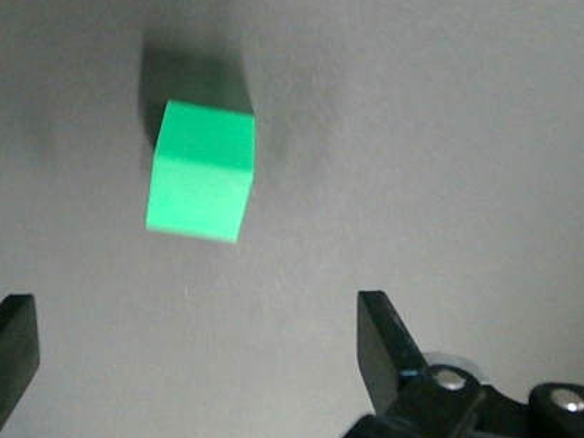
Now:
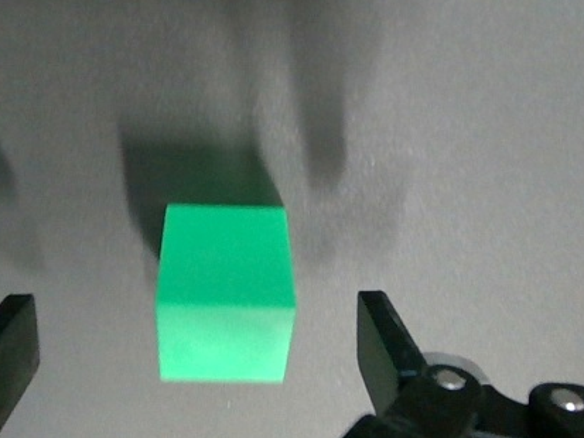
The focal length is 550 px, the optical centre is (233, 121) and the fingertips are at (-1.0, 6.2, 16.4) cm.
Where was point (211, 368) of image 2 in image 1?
[187, 219]
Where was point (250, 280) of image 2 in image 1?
[222, 151]
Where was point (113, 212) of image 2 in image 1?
[126, 105]
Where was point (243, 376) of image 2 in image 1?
[207, 231]
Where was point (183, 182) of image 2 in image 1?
[181, 85]
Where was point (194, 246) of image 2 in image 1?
[184, 130]
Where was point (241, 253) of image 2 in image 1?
[218, 137]
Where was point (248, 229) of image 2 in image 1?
[225, 125]
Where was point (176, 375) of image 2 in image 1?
[157, 222]
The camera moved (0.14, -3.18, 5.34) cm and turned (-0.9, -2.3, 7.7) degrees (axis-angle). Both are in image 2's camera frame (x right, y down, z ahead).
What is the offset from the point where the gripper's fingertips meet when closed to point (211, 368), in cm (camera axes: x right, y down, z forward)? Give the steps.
Same point in image 1: (187, 219)
Lens distortion: small
Without the rotation = (187, 219) rotated by (0.9, 2.3, -7.7) degrees = (222, 214)
Parallax in y = 214 - 368 = -154 px
Pixels from centre = 214 - 121 = 93 px
Depth = (focal length * move down - pixels from centre * move ahead) / parallax = (550 * (-3.18) - 93 * 5.34) / (-154) = (-1749 - 496.62) / (-154) = -2245.62 / (-154) = 14.6 cm
Right of the camera = (x - centre x) * depth / focal length = (211 - 233) * 14.6 / 550 = -0.6 cm
Down from the camera = (y - centre y) * depth / focal length = (368 - 121) * 14.6 / 550 = 6.6 cm
Offset = (right, down, depth) - fingertips = (-0.6, 6.6, 14.6) - (-1.0, 6.2, 16.4) = (0.4, 0.4, -1.8) cm
Would the fingertips close on that exact spot? yes
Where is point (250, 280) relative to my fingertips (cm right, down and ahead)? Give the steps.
Same point in image 1: (222, 151)
Lens distortion: small
Without the rotation = (222, 151) rotated by (0.9, 2.3, -7.7) degrees = (248, 142)
Parallax in y = 142 - 280 = -138 px
Pixels from centre = 142 - 121 = 21 px
Depth = (focal length * move down - pixels from centre * move ahead) / parallax = (550 * (-3.18) - 21 * 5.34) / (-138) = (-1749 - 112.14) / (-138) = -1861.14 / (-138) = 13.5 cm
Right of the camera = (x - centre x) * depth / focal length = (250 - 233) * 13.5 / 550 = 0.4 cm
Down from the camera = (y - centre y) * depth / focal length = (280 - 121) * 13.5 / 550 = 3.9 cm
Offset = (right, down, depth) - fingertips = (0.4, 3.9, 13.5) - (-1.0, 6.2, 16.4) = (1.4, -2.3, -2.9) cm
Would the fingertips close on that exact spot? no
